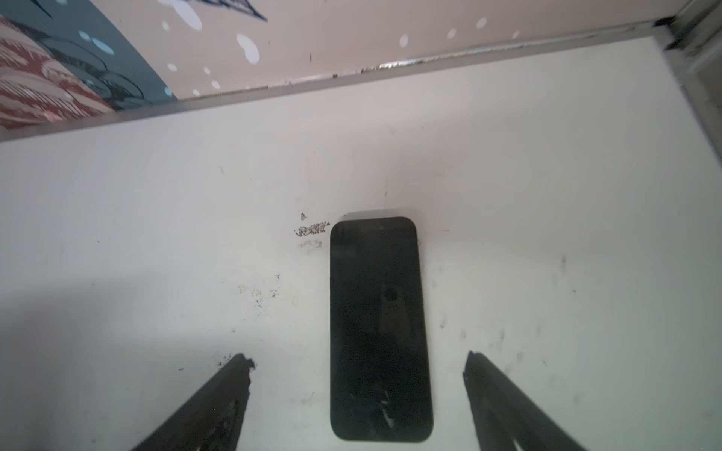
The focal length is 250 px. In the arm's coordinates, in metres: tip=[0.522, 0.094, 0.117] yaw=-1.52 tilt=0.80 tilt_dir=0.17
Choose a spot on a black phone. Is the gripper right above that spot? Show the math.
Black phone: at (379, 354)
Going straight down, the gripper lands at: (373, 339)
Error right in the image ≈ 0.005 m
Error up in the image ≈ -0.009 m
Image right, in the arm's axes = (cos(yaw), sin(yaw)) = (cos(-1.52), sin(-1.52)) = (0.051, -0.999)
Image up, in the arm's axes = (-sin(yaw), cos(yaw)) = (0.999, 0.051)
Move = error right · image right + error up · image up = 0.005 · (0.051, -0.999) + (-0.009) · (0.999, 0.051) = (-0.009, -0.005) m
New position = tip + move = (0.522, 0.094) + (-0.009, -0.005) = (0.513, 0.089) m
Distance to move = √((-0.009)² + (-0.005)²) = 0.010 m
Lined up (within 0.02 m)? 0.010 < 0.02, so yes
